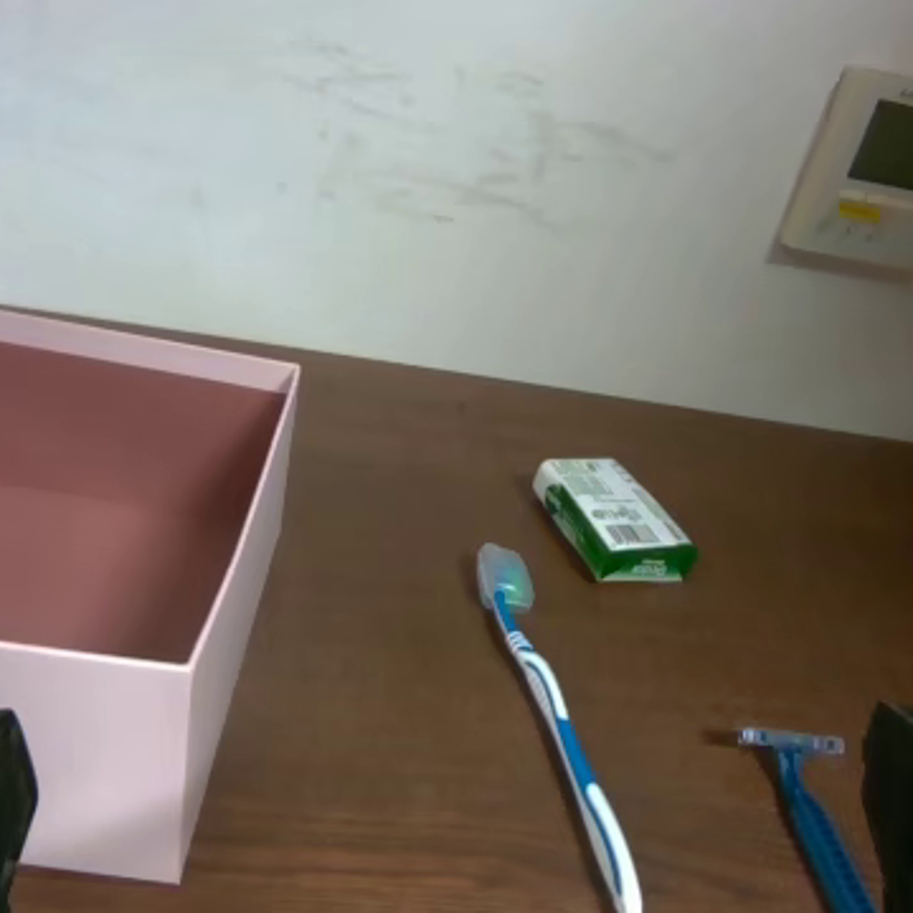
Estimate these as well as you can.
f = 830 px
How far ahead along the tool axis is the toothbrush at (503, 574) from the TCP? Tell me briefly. About 10.4 inches, forward only.
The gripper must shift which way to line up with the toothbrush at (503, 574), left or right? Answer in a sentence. Pretty sure it's right.
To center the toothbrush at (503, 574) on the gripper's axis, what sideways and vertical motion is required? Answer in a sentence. Go 1.4 inches to the right and 5.8 inches down.
